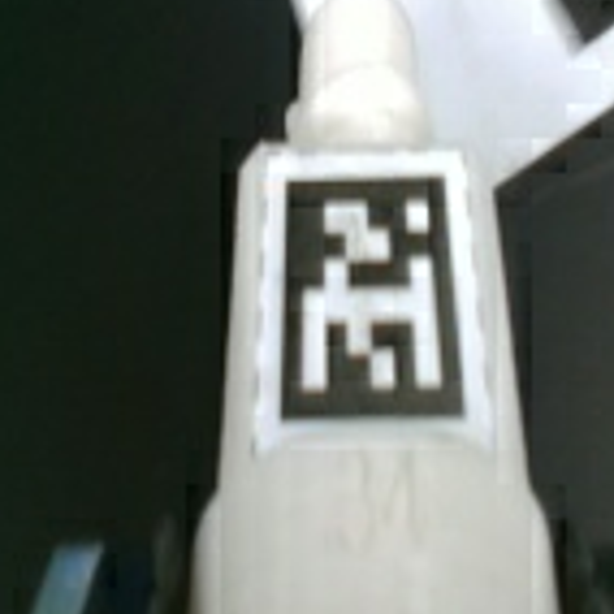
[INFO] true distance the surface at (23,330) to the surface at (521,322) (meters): 0.10
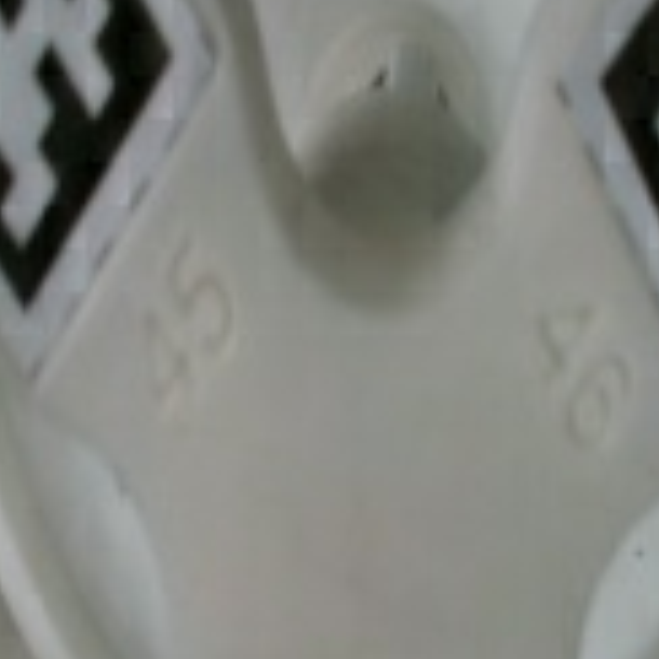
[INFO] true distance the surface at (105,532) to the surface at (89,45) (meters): 0.14
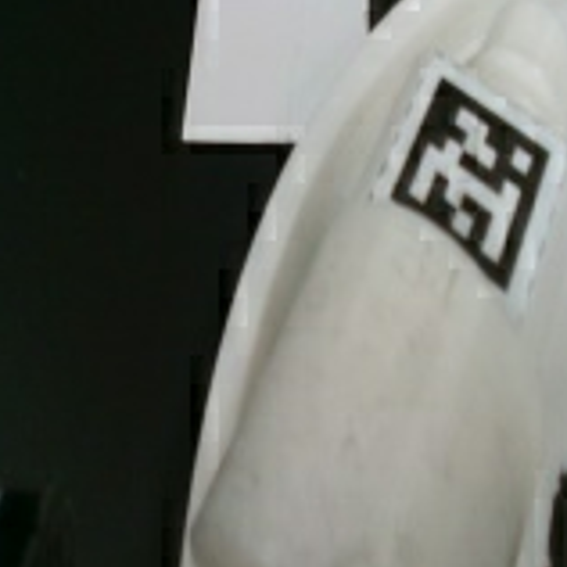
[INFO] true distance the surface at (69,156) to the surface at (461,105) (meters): 0.11
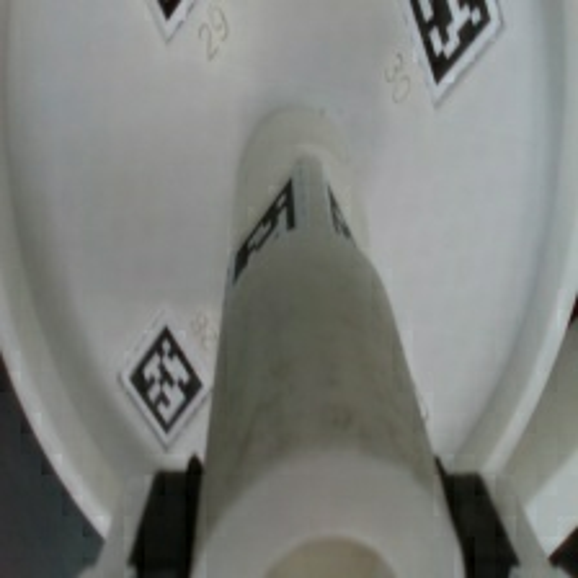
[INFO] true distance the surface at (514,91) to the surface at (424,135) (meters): 0.03
